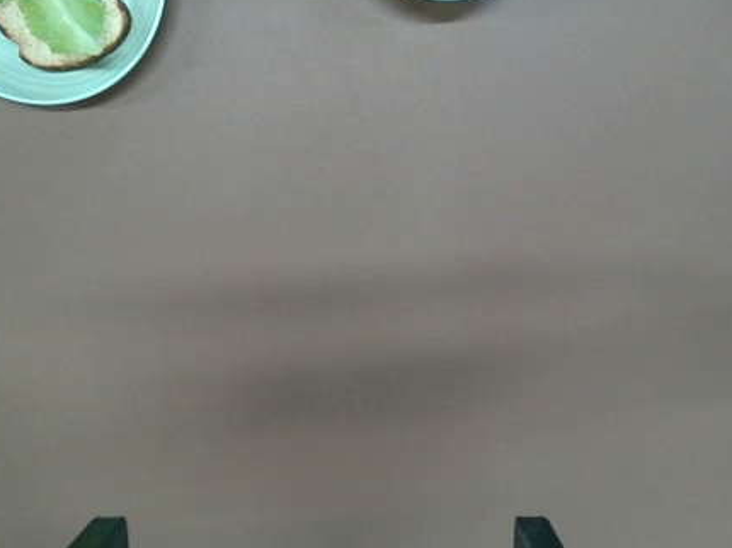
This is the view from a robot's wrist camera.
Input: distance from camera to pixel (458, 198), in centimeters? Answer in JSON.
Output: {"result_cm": 56.4}
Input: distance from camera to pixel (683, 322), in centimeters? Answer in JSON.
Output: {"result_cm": 59.3}
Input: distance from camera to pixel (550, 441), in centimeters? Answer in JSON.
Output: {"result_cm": 61.3}
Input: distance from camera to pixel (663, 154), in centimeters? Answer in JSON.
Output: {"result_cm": 56.1}
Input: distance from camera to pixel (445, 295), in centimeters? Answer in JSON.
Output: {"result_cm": 58.1}
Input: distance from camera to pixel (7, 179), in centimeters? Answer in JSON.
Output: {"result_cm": 55.0}
